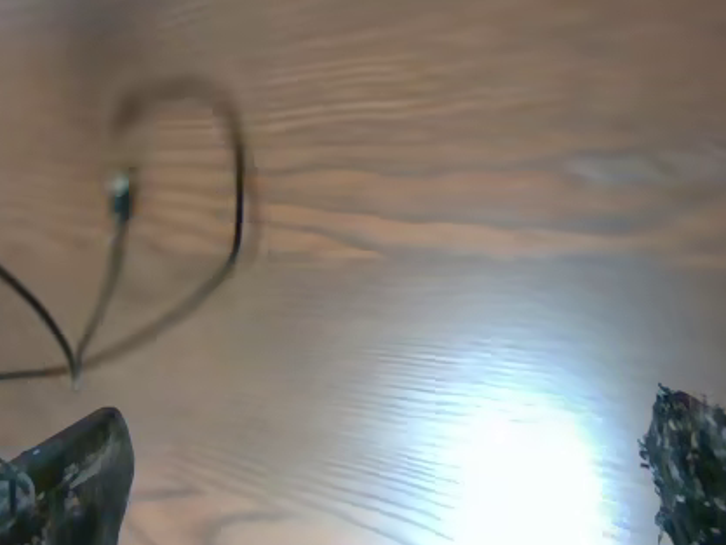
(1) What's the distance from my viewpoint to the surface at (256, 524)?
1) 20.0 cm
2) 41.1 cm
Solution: 2
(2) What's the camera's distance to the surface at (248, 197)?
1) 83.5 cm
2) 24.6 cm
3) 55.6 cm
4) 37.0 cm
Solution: 4
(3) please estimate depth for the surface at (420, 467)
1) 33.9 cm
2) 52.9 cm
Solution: 1
